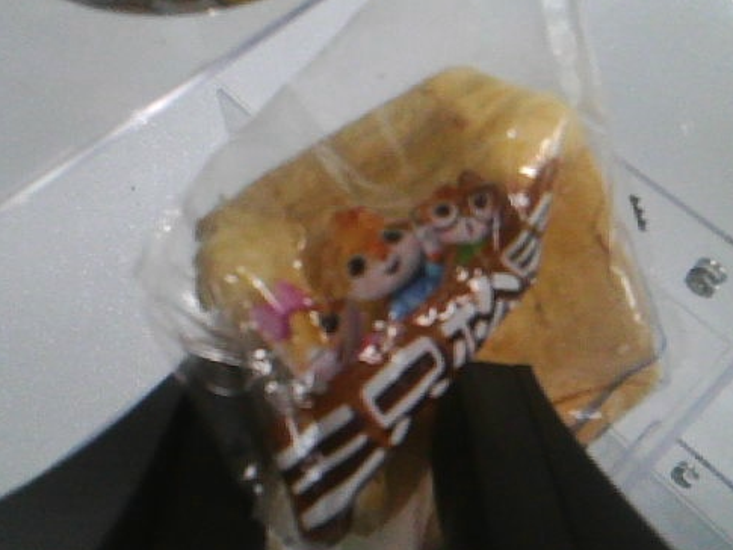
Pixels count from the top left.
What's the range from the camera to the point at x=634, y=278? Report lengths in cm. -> The camera is 14.4 centimeters from the point at x=634, y=278.
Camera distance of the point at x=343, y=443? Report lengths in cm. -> Maybe 9.5 centimeters.
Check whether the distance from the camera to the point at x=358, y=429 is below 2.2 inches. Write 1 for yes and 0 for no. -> 0
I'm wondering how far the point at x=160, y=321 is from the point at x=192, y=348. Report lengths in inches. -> It comes to 8.0 inches.
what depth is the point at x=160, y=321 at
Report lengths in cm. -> Around 29.3 centimeters.
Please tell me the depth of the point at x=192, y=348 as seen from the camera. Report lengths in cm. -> 9.9 centimeters, roughly.
